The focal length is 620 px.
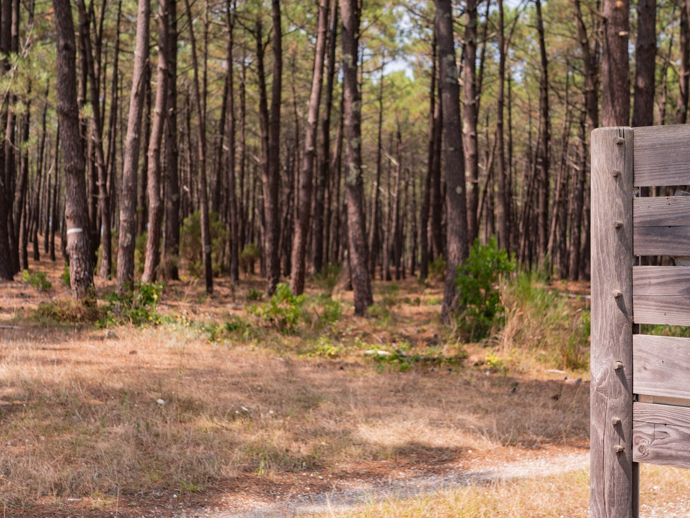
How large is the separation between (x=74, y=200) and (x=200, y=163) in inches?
215

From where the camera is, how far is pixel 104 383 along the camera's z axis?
6.05 metres

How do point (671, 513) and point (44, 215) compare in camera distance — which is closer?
point (671, 513)

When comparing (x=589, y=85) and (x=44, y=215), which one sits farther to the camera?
(x=44, y=215)

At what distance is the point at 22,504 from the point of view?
372cm

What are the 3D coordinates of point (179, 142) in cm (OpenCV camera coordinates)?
(-826, -582, 3164)

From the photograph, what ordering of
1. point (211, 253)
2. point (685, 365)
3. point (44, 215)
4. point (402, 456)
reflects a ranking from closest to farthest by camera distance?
point (685, 365), point (402, 456), point (211, 253), point (44, 215)

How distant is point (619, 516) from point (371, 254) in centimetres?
2532

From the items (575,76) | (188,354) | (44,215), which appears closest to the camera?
(188,354)

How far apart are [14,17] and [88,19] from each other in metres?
3.23

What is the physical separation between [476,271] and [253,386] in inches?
151

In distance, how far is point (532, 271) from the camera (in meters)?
9.36

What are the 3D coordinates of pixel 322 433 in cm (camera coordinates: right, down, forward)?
(-18, 145, 521)

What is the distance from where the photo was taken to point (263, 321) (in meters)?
9.29

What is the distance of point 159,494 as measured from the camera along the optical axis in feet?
13.0

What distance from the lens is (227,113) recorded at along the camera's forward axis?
2637 cm

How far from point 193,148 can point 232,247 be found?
22705mm

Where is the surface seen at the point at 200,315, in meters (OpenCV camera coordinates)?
(-2.33, 0.92, 10.27)

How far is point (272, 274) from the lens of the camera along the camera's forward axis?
1357cm

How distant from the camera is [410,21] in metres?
20.0

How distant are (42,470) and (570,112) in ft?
72.7

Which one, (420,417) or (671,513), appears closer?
(671,513)

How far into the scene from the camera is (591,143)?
2475 millimetres
